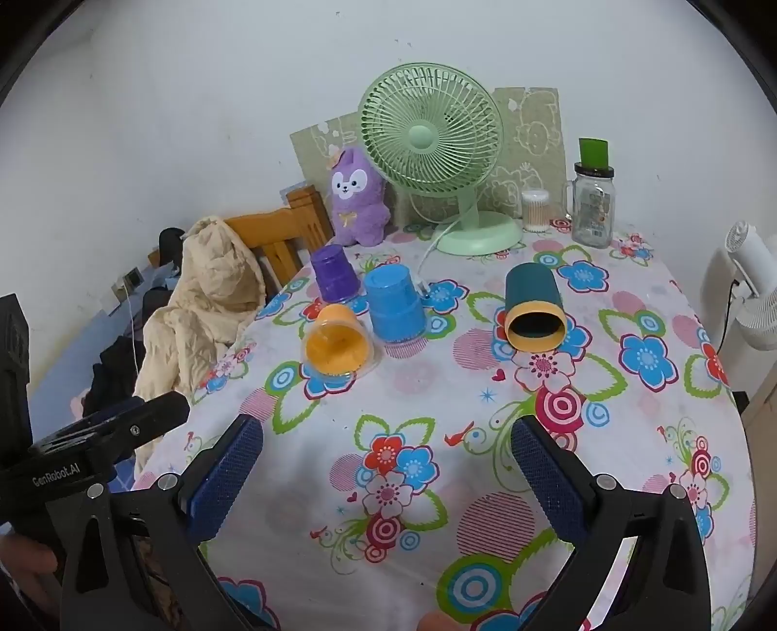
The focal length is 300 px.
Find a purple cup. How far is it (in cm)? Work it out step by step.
Location: (335, 277)
Endpoints: (316, 278), (352, 268)
Size in pixels = √((352 − 316)² + (278 − 268)²) = 37 px
True size ≈ 5.8 cm
Depth = focal length × true size / size in pixels = 300 × 5.8 / 37 = 47.0 cm
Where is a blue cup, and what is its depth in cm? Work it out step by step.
Location: (397, 316)
Endpoints: (386, 265), (403, 341)
Size in pixels = √((403 − 386)² + (341 − 265)²) = 78 px
True size ≈ 9.2 cm
Depth = focal length × true size / size in pixels = 300 × 9.2 / 78 = 35.4 cm
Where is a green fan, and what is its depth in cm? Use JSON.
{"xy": [430, 125], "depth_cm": 32.5}
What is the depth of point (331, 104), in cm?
50.8
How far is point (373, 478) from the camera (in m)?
0.236
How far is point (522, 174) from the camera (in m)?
0.500
